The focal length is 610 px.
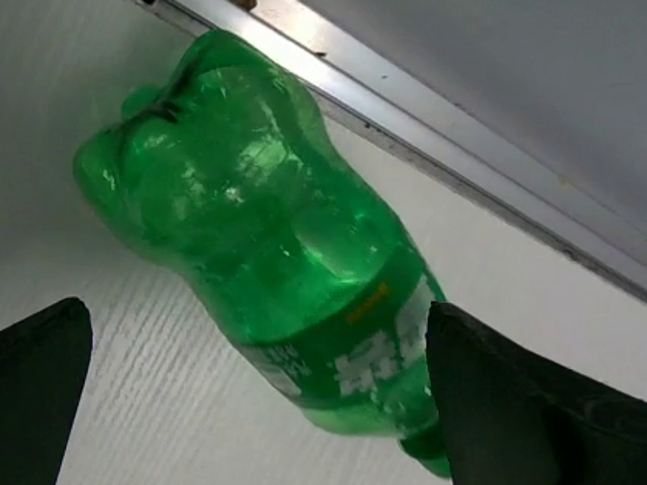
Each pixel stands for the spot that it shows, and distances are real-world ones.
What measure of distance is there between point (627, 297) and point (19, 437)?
9.64 inches

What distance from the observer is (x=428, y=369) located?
14.9 cm

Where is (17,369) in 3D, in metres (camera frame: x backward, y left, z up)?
(-0.104, 0.055, -0.023)

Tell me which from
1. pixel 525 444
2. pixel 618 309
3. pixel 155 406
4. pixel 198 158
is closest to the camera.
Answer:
pixel 525 444

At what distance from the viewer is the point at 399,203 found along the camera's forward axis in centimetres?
21.5

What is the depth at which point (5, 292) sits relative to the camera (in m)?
0.176

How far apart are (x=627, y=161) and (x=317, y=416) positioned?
143 mm

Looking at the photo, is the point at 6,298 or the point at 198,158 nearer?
the point at 198,158

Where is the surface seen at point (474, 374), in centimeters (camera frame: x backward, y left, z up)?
(-11.4, -2.8, -2.4)

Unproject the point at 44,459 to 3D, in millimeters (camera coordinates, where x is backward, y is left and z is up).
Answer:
(-116, 56, -43)

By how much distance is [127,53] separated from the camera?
17.2 cm

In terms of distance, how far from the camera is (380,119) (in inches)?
8.21

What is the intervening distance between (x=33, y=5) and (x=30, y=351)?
103mm

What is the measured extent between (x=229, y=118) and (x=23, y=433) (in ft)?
0.257

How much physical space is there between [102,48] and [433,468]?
167mm

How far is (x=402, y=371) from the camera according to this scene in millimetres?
160

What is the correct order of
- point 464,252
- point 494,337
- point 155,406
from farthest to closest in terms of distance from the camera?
point 464,252 > point 155,406 > point 494,337

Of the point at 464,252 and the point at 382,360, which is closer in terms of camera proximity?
the point at 382,360

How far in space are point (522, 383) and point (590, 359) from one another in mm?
195

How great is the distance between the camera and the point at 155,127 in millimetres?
137

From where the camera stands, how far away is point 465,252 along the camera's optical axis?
0.230m

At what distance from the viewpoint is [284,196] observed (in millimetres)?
144

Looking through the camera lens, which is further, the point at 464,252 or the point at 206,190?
the point at 464,252
